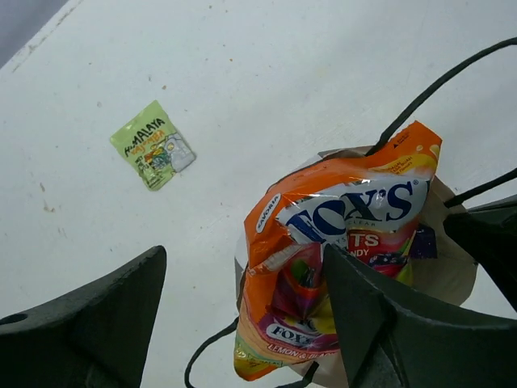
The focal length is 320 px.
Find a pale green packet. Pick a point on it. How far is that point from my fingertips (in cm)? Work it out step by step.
Where the fingertips would meet: at (246, 248), depth ≈ 14.8 cm
Pale green packet: at (154, 145), depth ≈ 43.6 cm
Ahead = object depth - fingertip depth = 43.6 - 14.8 = 28.8 cm
Right of the fingertips ≈ -14.3 cm
Down from the fingertips ≈ -9.6 cm
Distance = sqrt(ahead^2 + right^2 + down^2) = sqrt(28.8^2 + (-14.3)^2 + (-9.6)^2) = 33.6 cm
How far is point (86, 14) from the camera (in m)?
0.46
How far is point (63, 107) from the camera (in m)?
0.48
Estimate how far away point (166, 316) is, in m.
0.45
